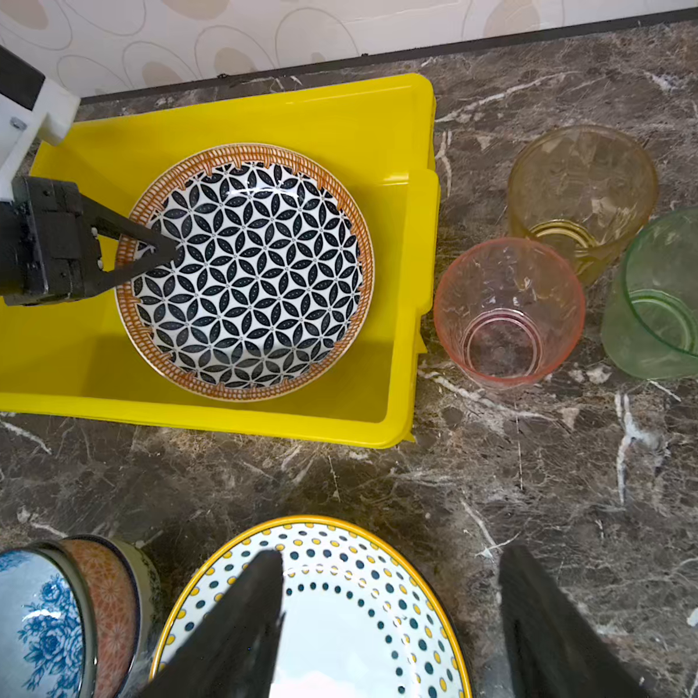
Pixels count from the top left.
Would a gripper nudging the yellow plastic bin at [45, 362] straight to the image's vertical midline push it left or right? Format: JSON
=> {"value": "right"}
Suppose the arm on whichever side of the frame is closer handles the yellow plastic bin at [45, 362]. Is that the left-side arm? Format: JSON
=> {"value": "yes"}
